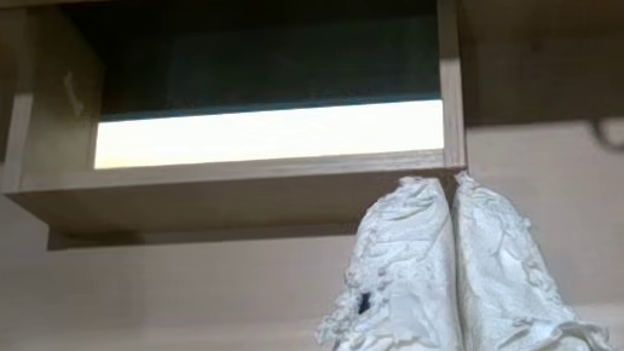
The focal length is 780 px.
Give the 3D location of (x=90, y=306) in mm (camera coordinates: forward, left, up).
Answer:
(793, 219, -132)

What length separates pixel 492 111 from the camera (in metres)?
0.82

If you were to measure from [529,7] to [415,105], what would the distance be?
16.0 cm

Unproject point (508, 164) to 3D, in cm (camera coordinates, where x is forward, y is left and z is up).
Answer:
(79.0, -20.2, 1.1)

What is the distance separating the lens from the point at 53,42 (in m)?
0.81

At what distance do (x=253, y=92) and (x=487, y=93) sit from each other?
0.858ft

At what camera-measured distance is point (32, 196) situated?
73.2 cm

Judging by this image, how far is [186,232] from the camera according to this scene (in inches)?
31.77

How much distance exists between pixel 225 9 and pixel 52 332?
0.41 m

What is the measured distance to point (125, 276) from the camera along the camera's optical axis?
800mm

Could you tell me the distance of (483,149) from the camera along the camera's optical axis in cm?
80.2

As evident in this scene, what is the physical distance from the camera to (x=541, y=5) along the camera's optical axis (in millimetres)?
777

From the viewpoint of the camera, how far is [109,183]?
28.19 inches

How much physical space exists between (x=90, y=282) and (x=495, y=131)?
441 mm

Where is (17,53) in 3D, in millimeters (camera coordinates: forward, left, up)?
(861, 304, 124)

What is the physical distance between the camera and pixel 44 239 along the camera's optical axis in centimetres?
83.1

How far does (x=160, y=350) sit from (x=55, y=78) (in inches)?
11.40

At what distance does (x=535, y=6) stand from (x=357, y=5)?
0.721 feet
